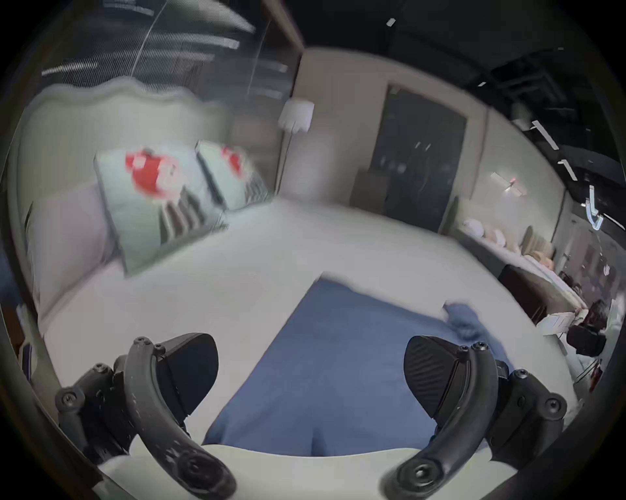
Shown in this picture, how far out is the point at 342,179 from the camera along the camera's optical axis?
2.650 m

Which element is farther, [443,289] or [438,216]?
[438,216]

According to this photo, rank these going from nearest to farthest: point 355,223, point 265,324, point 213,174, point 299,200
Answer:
point 265,324
point 213,174
point 355,223
point 299,200

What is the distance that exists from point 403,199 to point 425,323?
2.719 metres

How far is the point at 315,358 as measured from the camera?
0.275 m

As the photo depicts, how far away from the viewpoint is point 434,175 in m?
2.386

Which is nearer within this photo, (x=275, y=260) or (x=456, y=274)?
(x=275, y=260)

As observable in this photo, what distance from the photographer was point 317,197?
279.3 cm

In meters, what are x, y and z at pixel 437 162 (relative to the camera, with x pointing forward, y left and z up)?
(2.290, -1.956, 1.370)

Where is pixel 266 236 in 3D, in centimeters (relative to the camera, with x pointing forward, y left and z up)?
(66.4, 17.3, 4.8)

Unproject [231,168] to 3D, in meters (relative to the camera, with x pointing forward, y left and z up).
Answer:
(0.818, 0.411, 0.411)

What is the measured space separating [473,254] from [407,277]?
2.194 m

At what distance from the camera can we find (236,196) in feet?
2.704

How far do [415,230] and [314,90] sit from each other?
8.366 ft

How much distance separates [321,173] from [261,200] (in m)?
1.898

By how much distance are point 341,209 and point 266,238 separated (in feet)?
2.451

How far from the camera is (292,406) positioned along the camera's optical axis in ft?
0.635

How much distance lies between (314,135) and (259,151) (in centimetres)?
95.2

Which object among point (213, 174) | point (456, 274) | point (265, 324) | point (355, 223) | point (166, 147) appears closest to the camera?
point (265, 324)

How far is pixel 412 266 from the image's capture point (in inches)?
26.15

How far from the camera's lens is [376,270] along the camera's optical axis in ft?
1.904

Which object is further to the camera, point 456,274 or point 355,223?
point 355,223

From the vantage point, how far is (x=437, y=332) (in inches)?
13.93
